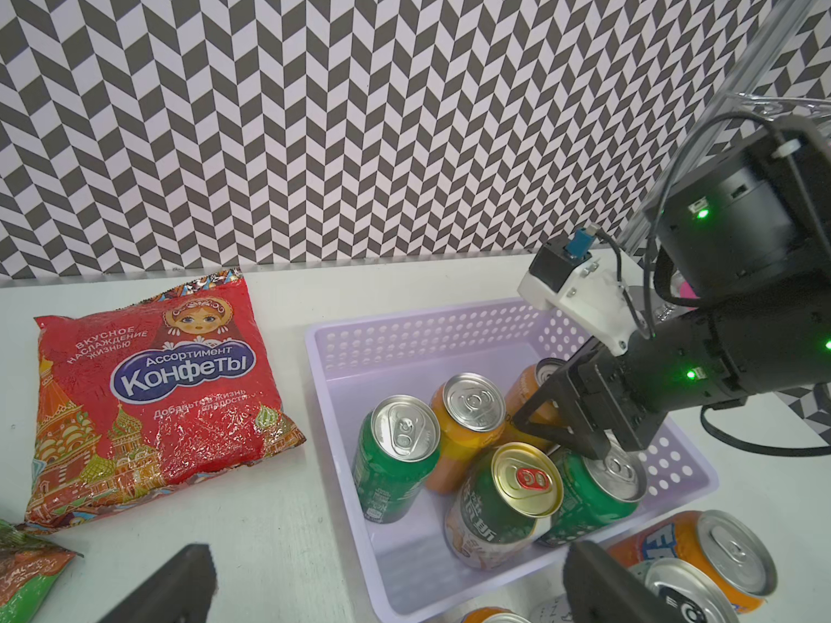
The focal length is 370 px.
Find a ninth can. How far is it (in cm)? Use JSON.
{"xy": [509, 493], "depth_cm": 27.1}
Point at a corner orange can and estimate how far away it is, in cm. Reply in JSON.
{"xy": [706, 539], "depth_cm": 26.7}
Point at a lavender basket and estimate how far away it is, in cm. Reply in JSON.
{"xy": [381, 356], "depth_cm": 45.1}
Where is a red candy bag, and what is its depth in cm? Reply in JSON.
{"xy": [159, 411], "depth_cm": 32.8}
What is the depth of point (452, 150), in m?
0.541
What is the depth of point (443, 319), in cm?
44.7
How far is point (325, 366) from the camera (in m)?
0.423
